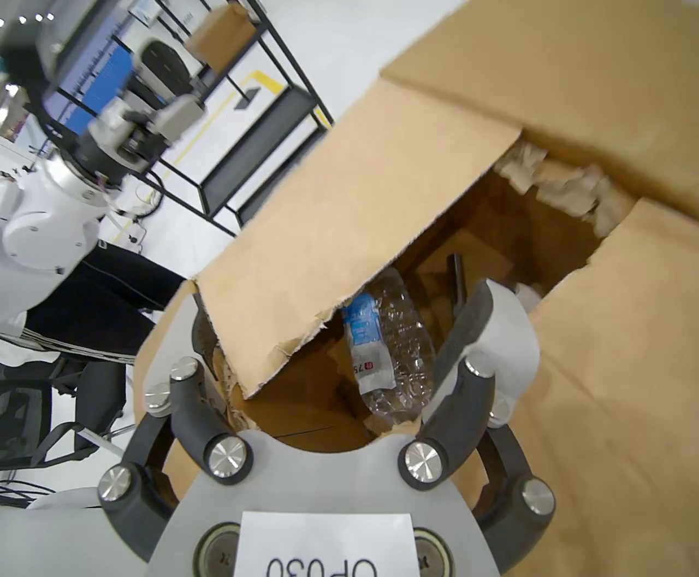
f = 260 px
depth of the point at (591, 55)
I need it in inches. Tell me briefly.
About 4.6 inches.
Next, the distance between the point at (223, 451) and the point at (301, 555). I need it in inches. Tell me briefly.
About 1.2 inches.
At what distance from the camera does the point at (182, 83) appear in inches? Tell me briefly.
It's 11.8 inches away.
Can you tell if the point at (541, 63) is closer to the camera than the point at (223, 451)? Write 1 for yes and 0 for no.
0
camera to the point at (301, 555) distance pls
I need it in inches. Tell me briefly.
Approximately 2.4 inches.
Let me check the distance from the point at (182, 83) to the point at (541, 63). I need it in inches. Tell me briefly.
roughly 14.1 inches
